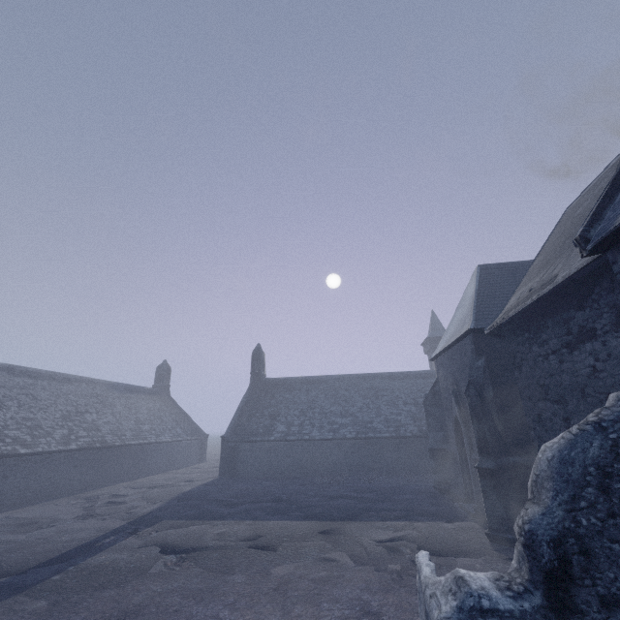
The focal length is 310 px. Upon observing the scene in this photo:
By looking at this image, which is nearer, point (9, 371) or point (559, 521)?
point (559, 521)

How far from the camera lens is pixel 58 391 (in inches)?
1024

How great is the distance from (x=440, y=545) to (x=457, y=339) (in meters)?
8.31

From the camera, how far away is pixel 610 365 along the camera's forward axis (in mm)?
6883

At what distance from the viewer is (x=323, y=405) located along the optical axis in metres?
30.1

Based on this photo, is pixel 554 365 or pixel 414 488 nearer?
pixel 554 365

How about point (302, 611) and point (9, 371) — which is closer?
point (302, 611)

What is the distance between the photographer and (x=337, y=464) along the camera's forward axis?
2564 cm

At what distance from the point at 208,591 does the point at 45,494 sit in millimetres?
18855

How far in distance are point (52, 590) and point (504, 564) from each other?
1252 cm

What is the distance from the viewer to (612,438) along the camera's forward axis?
3967 mm

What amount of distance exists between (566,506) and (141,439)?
108ft

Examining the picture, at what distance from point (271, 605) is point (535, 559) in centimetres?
636

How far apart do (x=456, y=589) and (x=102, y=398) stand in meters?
34.3

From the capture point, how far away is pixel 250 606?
724 centimetres

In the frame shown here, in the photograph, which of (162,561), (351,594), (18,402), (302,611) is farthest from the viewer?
(18,402)

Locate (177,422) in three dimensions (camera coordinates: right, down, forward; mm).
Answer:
(-16089, 13732, 37719)

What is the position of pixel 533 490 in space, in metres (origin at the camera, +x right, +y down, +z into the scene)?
(3.19, 2.58, 4.43)

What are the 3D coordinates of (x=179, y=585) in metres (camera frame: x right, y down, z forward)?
(-3.50, 7.41, 8.34)

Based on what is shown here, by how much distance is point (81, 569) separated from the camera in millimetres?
9539

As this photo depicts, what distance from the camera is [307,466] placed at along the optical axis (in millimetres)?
25922

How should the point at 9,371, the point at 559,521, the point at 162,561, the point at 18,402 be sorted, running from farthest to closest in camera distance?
the point at 9,371
the point at 18,402
the point at 162,561
the point at 559,521

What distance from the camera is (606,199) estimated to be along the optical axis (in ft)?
20.5
